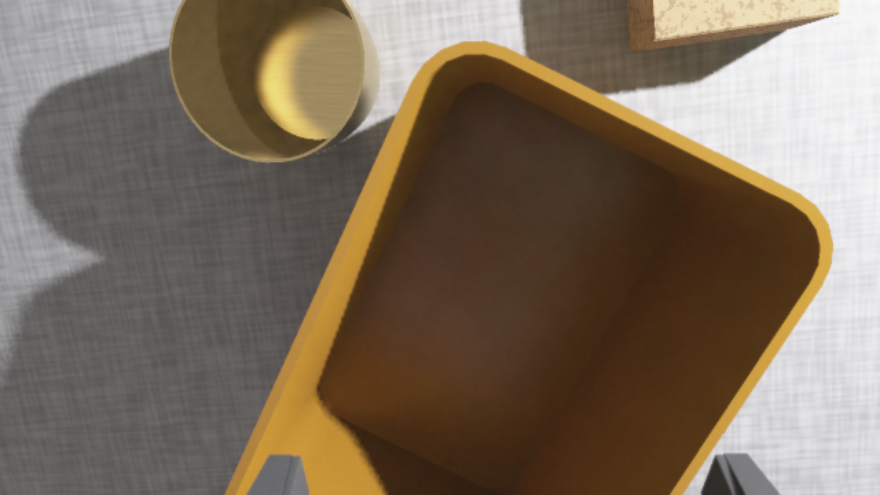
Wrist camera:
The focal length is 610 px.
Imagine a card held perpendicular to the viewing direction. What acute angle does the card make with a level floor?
13°
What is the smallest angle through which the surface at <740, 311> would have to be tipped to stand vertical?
0°
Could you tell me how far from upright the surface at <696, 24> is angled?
90°
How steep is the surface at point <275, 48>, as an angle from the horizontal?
0°
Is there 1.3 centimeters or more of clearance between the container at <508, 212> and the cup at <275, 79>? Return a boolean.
True
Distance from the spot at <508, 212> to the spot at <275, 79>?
11.9 centimeters
